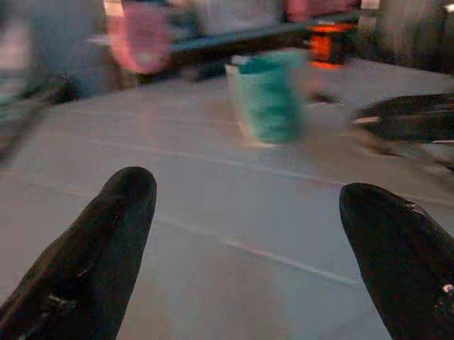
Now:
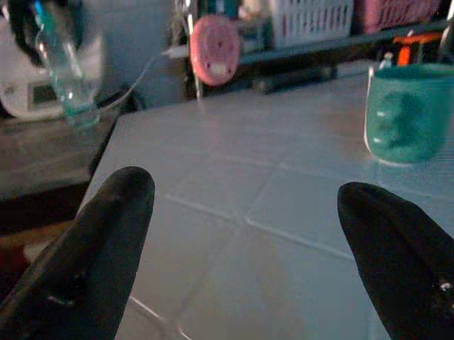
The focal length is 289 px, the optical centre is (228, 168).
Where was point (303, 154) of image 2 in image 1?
[205, 141]
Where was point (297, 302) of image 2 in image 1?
[145, 273]
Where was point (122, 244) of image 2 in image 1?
on the gripper
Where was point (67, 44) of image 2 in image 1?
out of view
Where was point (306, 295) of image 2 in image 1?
[156, 266]
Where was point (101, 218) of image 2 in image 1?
on the gripper
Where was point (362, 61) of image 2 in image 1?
[289, 49]
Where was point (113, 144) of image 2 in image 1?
[33, 137]
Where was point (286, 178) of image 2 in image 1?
[180, 165]
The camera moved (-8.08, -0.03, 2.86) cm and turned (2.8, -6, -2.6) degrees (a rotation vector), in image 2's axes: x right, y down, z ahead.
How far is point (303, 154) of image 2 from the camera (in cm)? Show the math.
In image 1: (205, 141)
Lens distortion: small
With the camera's turn undone = (205, 141) rotated by (-2.8, 6, 2.6) degrees = (236, 155)
Shift in x = 236 - 303 = -67 px
Pixels from centre = 236 - 228 = 8 px
Depth = (focal length * move right - pixels from centre * move ahead) / shift = (289 * (-8.08) - 8 * 2.86) / (-67) = (-2335.12 - 22.88) / (-67) = -2358 / (-67) = 35.2 cm
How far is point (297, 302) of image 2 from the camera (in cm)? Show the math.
In image 1: (145, 273)
Lens distortion: small
With the camera's turn undone = (145, 273) rotated by (-2.8, 6, 2.6) degrees = (171, 283)
Shift in x = 171 - 297 = -126 px
Pixels from centre = 171 - 228 = -57 px
Depth = (focal length * move right - pixels from centre * move ahead) / shift = (289 * (-8.08) - (-57) * 2.86) / (-126) = (-2335.12 - (-163.02)) / (-126) = -2172.1 / (-126) = 17.2 cm
